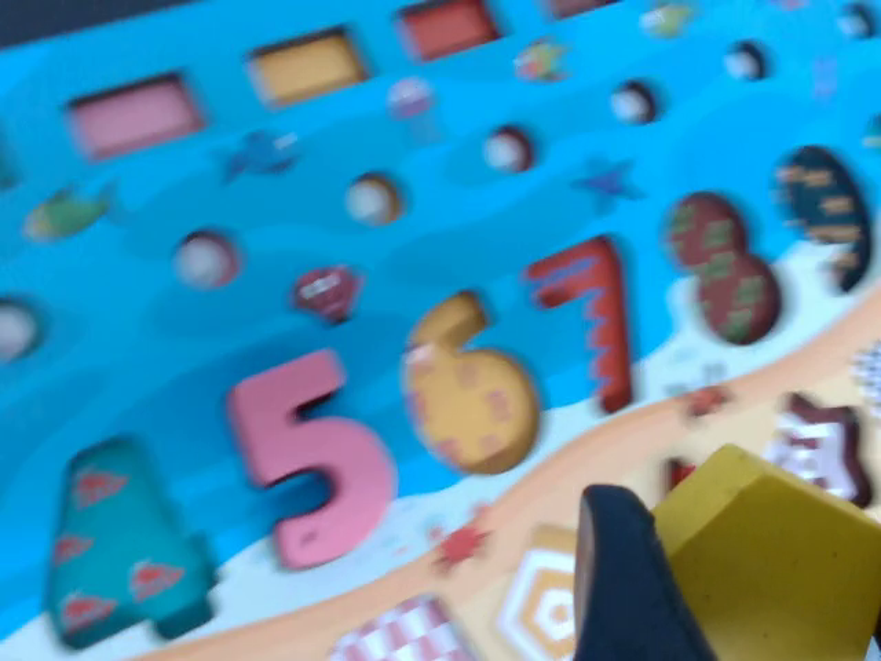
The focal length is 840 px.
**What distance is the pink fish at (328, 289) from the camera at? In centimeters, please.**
17.6

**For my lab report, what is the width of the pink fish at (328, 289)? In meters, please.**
0.012

